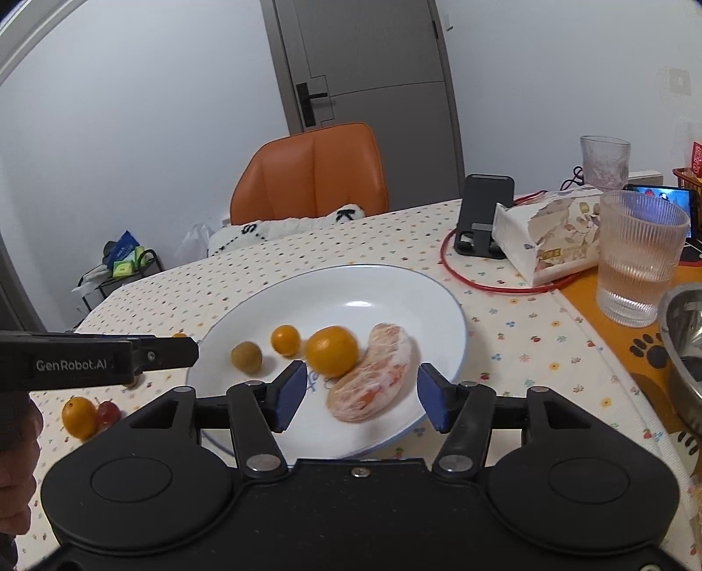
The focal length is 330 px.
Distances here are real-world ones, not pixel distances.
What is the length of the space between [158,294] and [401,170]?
1.49 meters

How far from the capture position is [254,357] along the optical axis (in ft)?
0.80

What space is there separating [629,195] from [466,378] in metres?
0.23

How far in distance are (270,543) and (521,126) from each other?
1.31 meters

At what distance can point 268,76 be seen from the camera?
1.37m

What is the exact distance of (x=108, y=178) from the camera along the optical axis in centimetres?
146.8

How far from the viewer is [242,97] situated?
4.606ft

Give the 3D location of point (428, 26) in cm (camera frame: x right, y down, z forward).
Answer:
(35.4, -138.3, 128.2)

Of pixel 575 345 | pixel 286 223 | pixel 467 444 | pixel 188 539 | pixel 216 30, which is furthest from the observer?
pixel 216 30

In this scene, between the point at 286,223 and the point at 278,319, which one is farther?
the point at 286,223

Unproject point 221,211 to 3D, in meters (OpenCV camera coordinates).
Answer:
(-0.787, -0.442, 1.693)

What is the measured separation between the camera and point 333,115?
150.2 cm

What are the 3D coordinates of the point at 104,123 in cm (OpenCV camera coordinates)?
(-151.7, -98.3, 129.5)

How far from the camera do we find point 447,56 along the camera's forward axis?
1.36m

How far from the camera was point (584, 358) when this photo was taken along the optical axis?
193 millimetres

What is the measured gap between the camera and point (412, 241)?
0.42m

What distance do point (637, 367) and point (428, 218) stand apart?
37.0 cm

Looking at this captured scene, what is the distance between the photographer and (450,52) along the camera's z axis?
1310 mm

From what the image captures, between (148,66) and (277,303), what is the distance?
1.89m

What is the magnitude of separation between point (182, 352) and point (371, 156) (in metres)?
0.64

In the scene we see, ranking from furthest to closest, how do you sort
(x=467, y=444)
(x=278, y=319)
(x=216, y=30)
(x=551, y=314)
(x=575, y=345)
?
(x=216, y=30)
(x=278, y=319)
(x=551, y=314)
(x=575, y=345)
(x=467, y=444)

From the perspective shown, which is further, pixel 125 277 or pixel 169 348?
pixel 125 277
